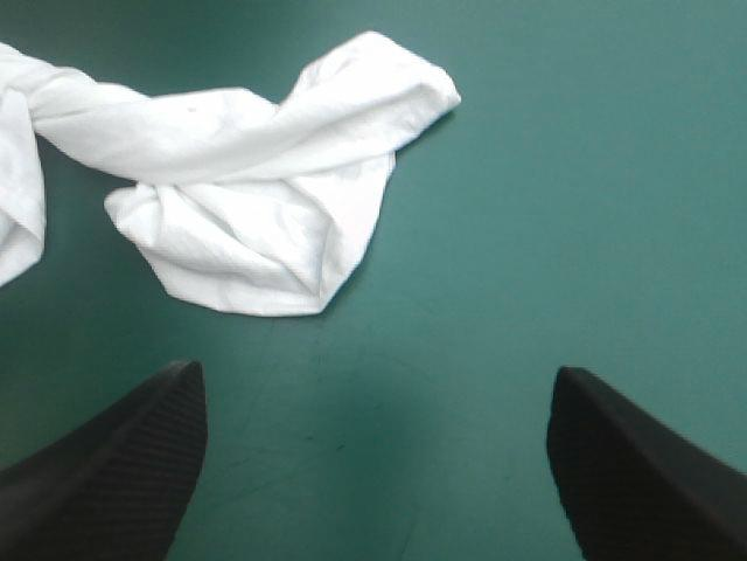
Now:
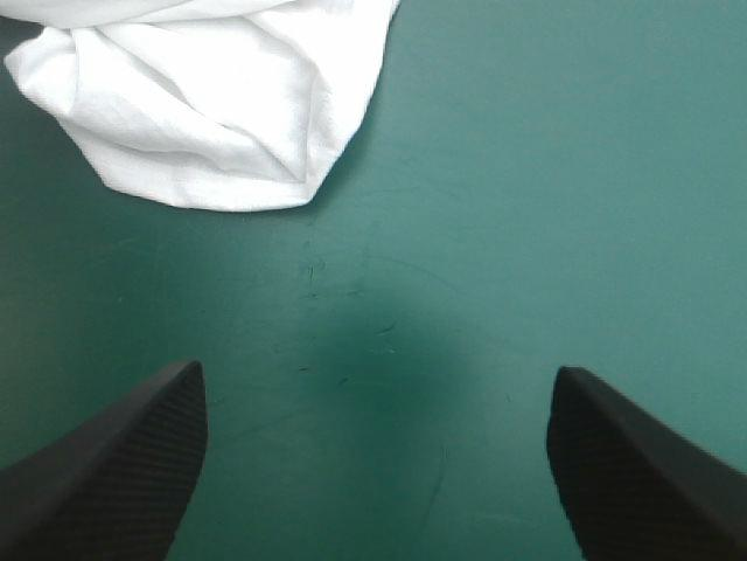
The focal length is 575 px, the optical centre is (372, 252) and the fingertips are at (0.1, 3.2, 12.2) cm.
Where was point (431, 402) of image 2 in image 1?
[407, 466]
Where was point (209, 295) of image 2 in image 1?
[239, 378]
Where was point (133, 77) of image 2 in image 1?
[199, 220]
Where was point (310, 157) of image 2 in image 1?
[324, 279]
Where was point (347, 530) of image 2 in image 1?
out of view
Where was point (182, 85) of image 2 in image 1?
[234, 226]
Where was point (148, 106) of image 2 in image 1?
[209, 241]
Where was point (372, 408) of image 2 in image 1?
[361, 469]
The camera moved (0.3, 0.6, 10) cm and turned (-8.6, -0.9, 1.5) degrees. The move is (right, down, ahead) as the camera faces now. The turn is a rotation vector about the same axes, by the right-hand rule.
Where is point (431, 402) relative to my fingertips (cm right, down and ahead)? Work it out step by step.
In image 1: (407, 466)
Lens distortion: small
Without the rotation = (407, 466) rotated by (8.6, 0.9, -1.5) degrees = (419, 371)
Shift in y = 371 - 402 = -31 px
Pixels from centre = 371 - 252 = 119 px
Depth = (focal length × move down - pixels from centre × move ahead) / shift = (575 × 0.6 - 119 × 10) / (-31) = (345 - 1190) / (-31) = -845 / (-31) = 27.3 cm
Right of the camera = (x - centre x) × depth / focal length = (431 - 372) × 27.3 / 575 = 2.8 cm
Down from the camera = (y - centre y) × depth / focal length = (402 - 252) × 27.3 / 575 = 7.1 cm
Offset = (right, down, depth) - fingertips = (2.8, 7.1, 27.3) - (0.1, 3.2, 12.2) = (2.7, 3.9, 15.1) cm
Would the fingertips close on that exact spot? no
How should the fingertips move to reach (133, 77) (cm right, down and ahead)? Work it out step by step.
In image 1: (199, 220)
Lens distortion: small
Without the rotation = (199, 220) rotated by (8.6, 0.9, -1.5) degrees = (204, 137)
Shift in x = 204 - 133 = 71 px
Pixels from centre = 204 - 372 = -168 px
Depth = (focal length × move right - pixels from centre × move ahead) / shift = (575 × 0.3 - (-168) × 10) / 71 = (172.5 - (-1680)) / 71 = 1852.5 / 71 = 26.1 cm
Right of the camera ≈ -10.7 cm
Down from the camera ≈ -7.9 cm
Offset = (right, down, depth) - fingertips = (-10.7, -7.9, 26.1) - (0.1, 3.2, 12.2) = (-10.8, -11.1, 13.9) cm
Would the fingertips close on that exact spot? no
